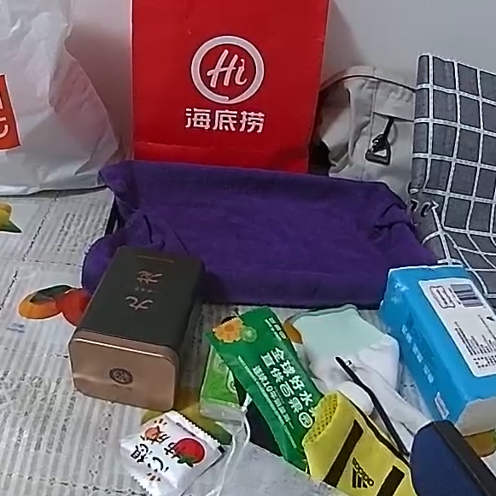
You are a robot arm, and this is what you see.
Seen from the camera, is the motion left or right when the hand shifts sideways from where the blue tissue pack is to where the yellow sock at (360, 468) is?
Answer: left
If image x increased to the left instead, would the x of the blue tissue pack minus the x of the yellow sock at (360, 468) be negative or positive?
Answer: negative
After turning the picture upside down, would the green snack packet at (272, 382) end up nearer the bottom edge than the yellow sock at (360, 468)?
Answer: yes
